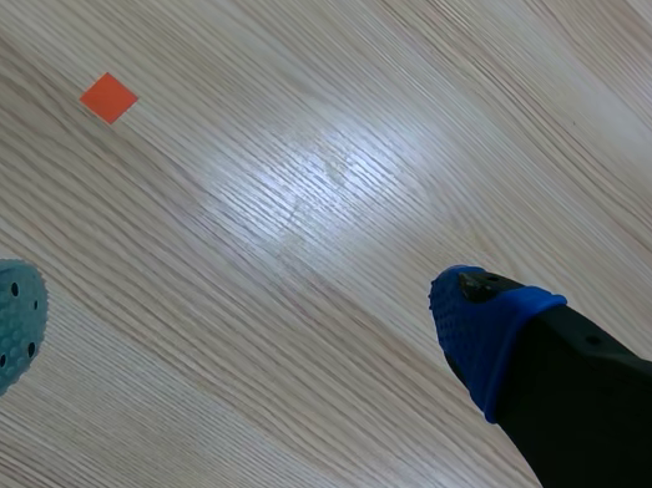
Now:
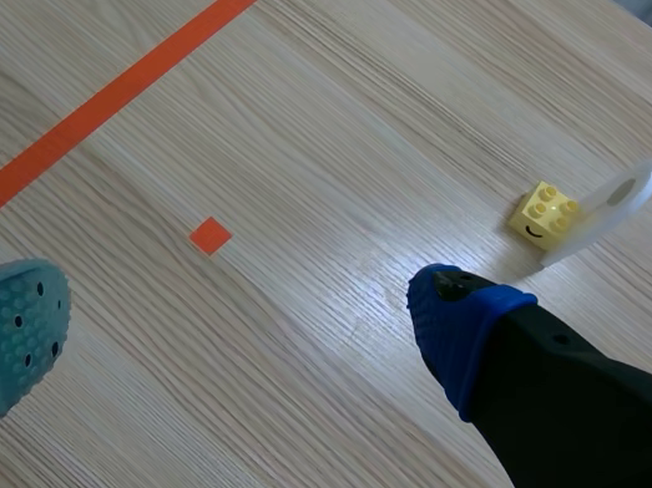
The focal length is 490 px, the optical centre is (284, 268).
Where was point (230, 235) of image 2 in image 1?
[134, 98]
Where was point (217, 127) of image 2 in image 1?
out of view
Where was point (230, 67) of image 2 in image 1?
out of view
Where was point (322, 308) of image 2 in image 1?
[255, 186]
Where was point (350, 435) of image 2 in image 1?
[296, 328]
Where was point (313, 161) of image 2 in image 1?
[233, 3]
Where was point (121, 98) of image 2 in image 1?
out of view
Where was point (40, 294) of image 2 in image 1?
on the gripper
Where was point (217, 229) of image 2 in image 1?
[117, 90]
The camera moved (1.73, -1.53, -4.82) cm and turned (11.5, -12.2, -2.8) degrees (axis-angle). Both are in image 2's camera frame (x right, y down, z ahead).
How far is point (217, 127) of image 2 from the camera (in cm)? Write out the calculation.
Match in image 1: out of view, so can't triangulate
Depth ≈ 33.6 cm
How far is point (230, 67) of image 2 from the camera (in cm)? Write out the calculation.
Match in image 1: out of view, so can't triangulate
Depth ≈ 35.2 cm
